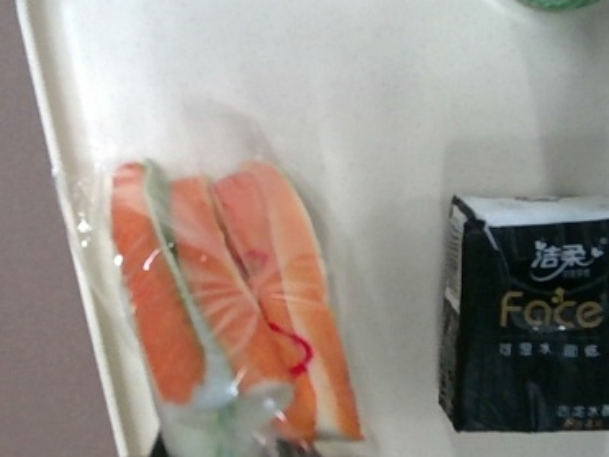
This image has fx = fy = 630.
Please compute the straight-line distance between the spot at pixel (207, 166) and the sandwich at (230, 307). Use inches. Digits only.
3.5

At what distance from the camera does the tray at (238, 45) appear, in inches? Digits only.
7.9

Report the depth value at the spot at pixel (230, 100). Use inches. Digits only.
8.0

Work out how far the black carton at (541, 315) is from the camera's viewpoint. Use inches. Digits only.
7.6

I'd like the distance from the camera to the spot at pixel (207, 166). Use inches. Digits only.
8.2

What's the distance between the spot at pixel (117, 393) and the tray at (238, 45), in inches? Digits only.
4.9

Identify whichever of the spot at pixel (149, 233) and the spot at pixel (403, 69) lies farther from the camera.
spot at pixel (403, 69)

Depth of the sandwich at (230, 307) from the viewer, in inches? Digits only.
5.0

